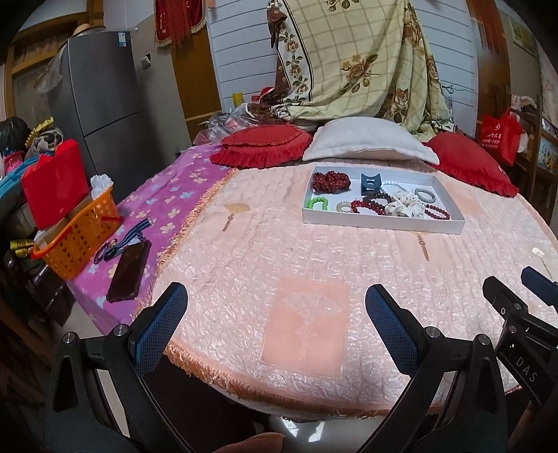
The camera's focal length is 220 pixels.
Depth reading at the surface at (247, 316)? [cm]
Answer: 26.4 centimeters
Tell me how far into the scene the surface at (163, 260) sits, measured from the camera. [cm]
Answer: 36.6 centimeters
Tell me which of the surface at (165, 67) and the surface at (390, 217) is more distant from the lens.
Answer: the surface at (165, 67)
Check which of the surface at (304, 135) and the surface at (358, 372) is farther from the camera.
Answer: the surface at (304, 135)
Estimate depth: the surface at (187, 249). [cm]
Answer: 38.8 centimeters
